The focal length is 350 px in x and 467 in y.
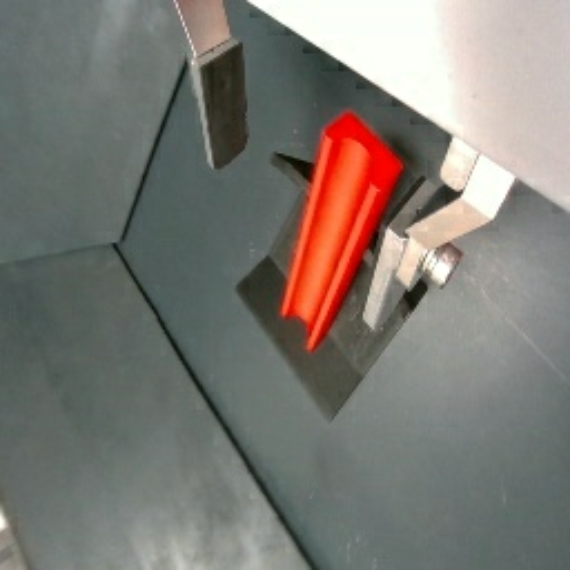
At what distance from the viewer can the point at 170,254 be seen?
40.1cm

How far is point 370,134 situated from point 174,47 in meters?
0.25

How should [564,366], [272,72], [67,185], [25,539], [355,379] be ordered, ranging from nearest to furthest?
[564,366] → [355,379] → [272,72] → [25,539] → [67,185]

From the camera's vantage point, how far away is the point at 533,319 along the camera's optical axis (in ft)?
0.77

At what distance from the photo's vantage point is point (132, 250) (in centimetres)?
43.6

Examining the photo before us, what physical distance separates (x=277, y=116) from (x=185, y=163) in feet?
0.38

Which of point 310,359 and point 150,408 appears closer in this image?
point 310,359

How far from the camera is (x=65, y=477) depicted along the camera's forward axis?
0.36 m

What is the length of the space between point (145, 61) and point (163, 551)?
0.37m

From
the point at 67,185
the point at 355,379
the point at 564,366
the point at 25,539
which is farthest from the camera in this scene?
the point at 67,185

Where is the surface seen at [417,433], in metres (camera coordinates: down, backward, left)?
(0.090, -0.281, -0.113)

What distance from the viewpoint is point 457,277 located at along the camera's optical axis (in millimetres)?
255

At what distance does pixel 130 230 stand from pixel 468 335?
38.0 cm

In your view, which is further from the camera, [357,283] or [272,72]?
[272,72]

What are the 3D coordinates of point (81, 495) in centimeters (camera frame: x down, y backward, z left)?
(16.2, -35.2, 20.2)

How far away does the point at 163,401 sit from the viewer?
1.265 ft

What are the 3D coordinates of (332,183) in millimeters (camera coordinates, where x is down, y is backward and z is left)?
(-46, -211, -33)

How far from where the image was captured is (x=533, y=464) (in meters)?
0.24

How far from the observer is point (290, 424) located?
34.1 cm

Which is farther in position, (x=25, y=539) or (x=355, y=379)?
(x=25, y=539)

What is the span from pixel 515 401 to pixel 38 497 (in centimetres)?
43.7

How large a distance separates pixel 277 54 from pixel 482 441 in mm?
292

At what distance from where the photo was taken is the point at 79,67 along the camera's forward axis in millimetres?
346
